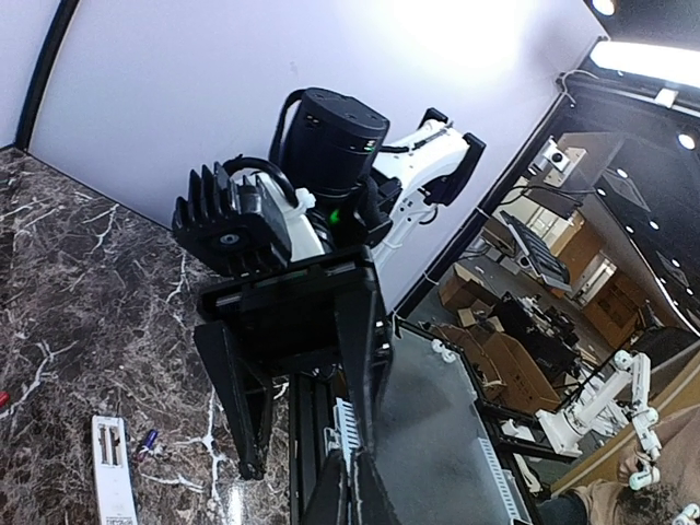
### Which would the camera see as farther away: pixel (541, 70) or pixel (420, 468)? Tell me briefly.
Pixel (541, 70) is the more distant one.

### Which lies at the greater depth: pixel (503, 357) or pixel (38, 248)? Tell me briefly.
Pixel (503, 357).

### How far off is pixel (428, 176) from whoever took this picture? Tell me briefly.
It's 15.6 inches away.

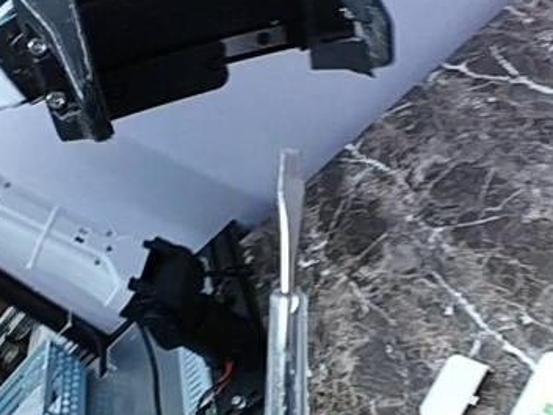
### Which would the camera see as farther away: pixel (256, 202) or pixel (513, 411)? Tell me briefly.
Pixel (256, 202) is the more distant one.

### How far off is pixel (434, 72) from whoever took this picture? Tell me briefly.
It's 25.2 inches away.

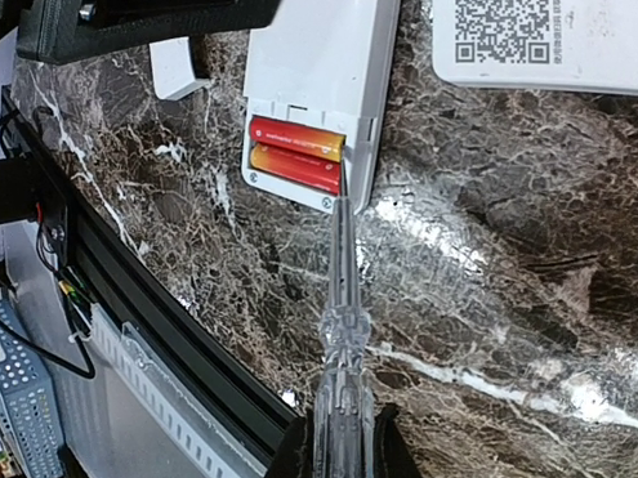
### Which would the camera see as farther away: pixel (93, 303) or pixel (245, 166)? Tell me briefly.
Pixel (93, 303) is the more distant one.

### How far off is pixel (374, 66) from whoever took this picture? Tell me briefly.
It's 5.1 inches away.

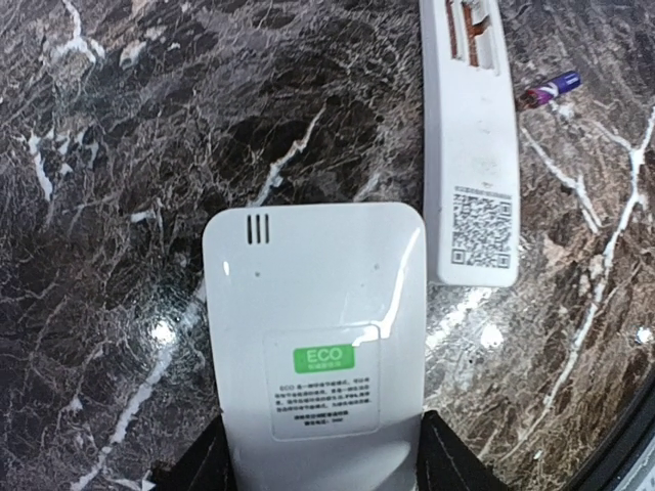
### How far off is pixel (213, 412) from whoever took this picture? Tell me briefly.
It's 5.1 inches away.

